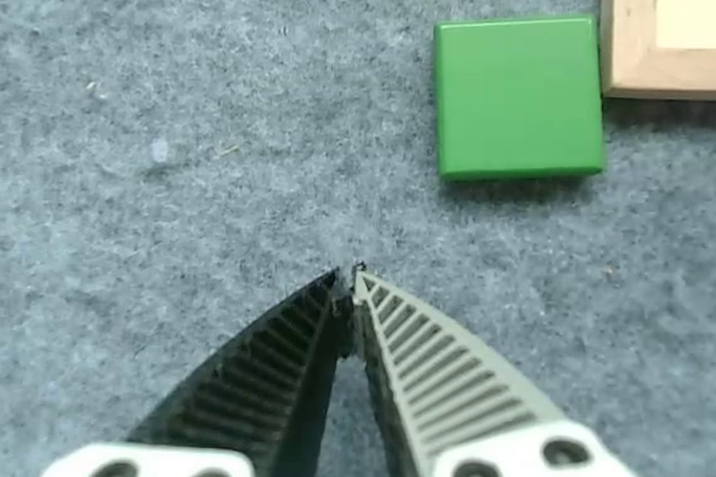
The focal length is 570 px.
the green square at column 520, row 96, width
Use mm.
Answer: 35
